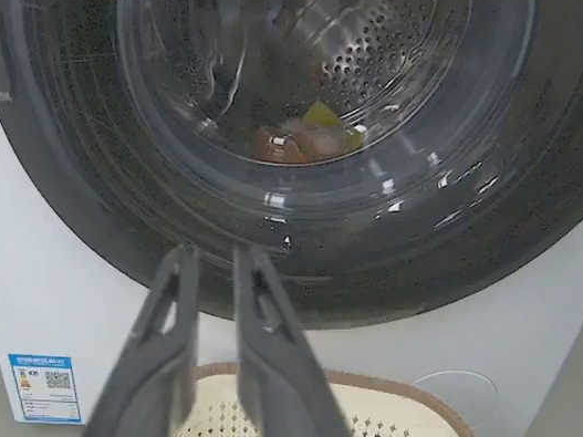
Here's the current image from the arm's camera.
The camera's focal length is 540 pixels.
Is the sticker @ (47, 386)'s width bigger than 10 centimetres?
nope

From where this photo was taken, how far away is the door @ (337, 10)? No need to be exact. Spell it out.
forty-three centimetres

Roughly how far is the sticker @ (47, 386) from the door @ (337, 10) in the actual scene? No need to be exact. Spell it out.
forty-nine centimetres

